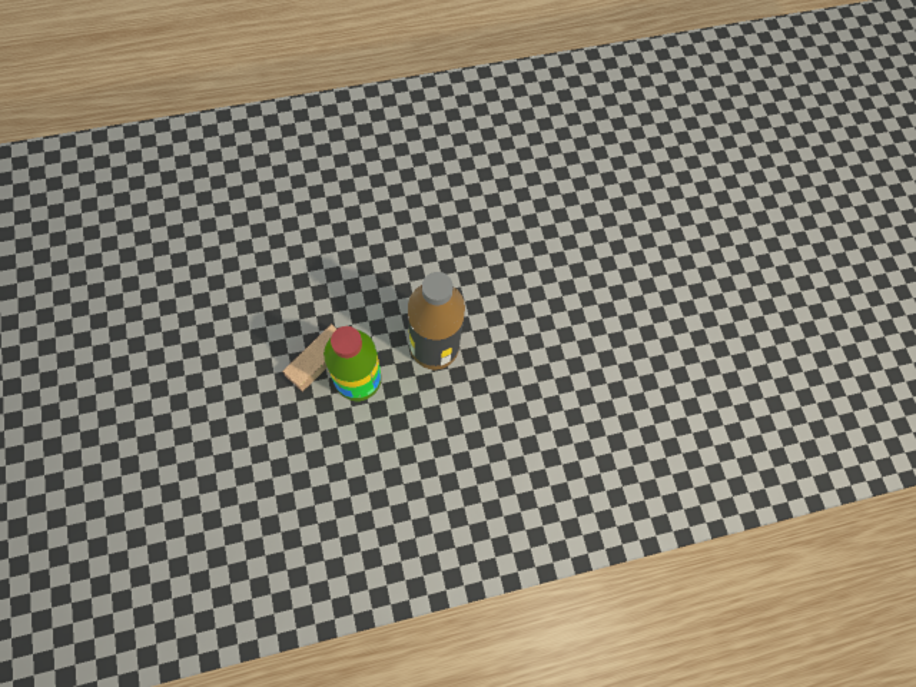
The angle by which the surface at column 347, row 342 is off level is 0°.
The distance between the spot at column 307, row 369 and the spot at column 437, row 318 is 19.2cm.
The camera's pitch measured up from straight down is 20°.
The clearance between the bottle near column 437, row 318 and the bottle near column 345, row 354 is 4.2cm.
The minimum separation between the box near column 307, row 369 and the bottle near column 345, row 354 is 0.9cm.
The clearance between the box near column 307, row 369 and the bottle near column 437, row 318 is 7.1cm.
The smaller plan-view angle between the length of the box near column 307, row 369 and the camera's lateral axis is 48°.
